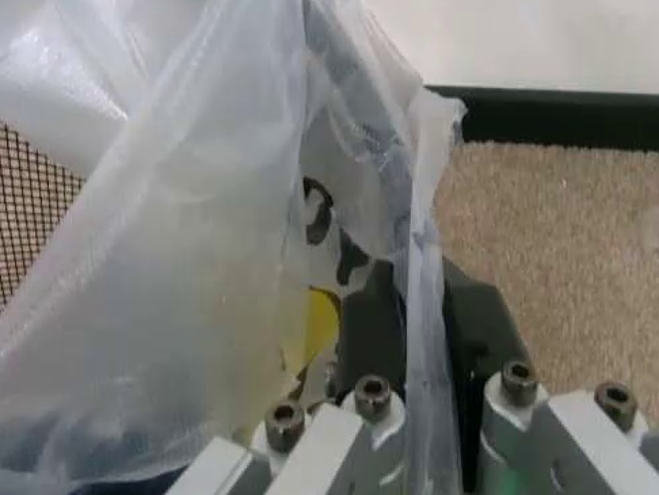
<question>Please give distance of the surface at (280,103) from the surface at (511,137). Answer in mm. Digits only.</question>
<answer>369</answer>
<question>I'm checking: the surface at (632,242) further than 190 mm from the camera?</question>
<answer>yes</answer>
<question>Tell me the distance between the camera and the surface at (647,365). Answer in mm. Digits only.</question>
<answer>336</answer>
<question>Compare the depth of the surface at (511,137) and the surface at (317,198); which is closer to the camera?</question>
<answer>surface at (317,198)</answer>
